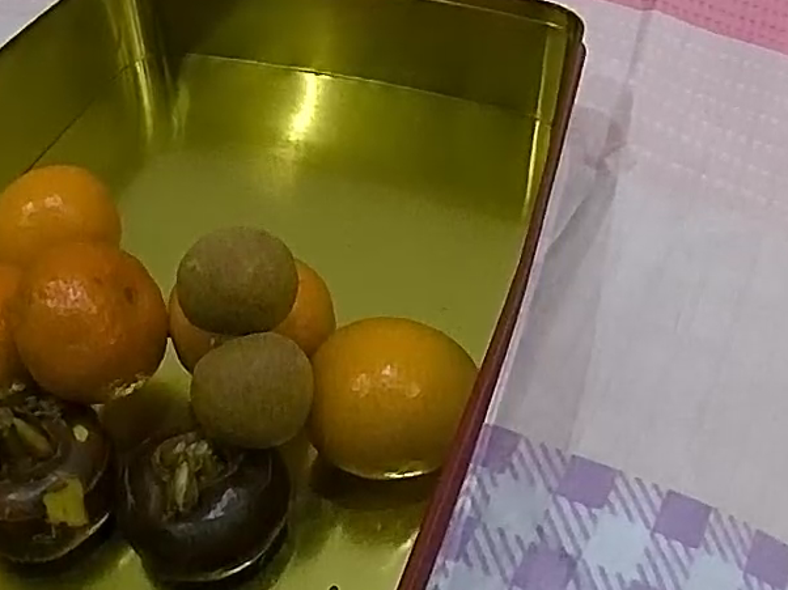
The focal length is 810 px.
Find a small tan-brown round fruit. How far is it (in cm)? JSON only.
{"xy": [234, 281], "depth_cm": 16.1}
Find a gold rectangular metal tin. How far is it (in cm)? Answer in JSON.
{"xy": [365, 115], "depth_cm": 26.9}
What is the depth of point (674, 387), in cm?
20.4
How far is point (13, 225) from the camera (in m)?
0.205
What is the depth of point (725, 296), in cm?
22.3
